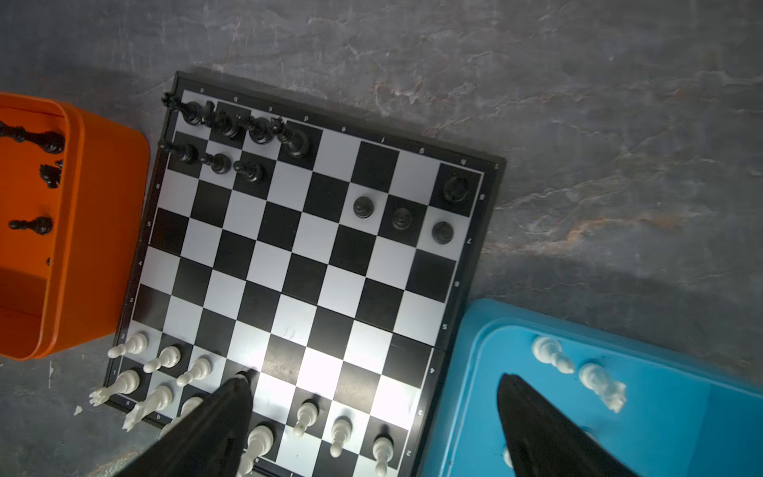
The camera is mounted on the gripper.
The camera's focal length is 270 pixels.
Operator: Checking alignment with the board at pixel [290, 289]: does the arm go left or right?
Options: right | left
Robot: left
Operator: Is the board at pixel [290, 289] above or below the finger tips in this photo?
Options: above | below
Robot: above
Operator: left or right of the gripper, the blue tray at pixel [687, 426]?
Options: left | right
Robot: right
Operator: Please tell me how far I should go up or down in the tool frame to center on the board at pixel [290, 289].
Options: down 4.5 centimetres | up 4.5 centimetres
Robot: down 4.5 centimetres
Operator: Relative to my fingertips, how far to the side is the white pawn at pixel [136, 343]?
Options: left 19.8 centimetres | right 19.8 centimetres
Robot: left 19.8 centimetres
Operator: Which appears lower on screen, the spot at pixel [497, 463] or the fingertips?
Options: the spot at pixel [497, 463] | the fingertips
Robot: the spot at pixel [497, 463]
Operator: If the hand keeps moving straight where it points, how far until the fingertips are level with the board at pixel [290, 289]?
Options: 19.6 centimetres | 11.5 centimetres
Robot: 11.5 centimetres
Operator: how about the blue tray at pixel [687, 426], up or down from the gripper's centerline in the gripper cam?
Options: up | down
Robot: down
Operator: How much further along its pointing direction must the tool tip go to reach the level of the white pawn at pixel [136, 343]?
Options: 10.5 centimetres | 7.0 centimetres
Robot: 10.5 centimetres
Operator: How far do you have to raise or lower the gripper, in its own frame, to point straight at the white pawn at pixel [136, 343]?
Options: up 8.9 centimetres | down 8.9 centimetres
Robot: down 8.9 centimetres
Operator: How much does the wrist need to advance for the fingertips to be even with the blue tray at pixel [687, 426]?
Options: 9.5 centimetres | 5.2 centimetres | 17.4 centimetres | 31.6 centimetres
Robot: 5.2 centimetres
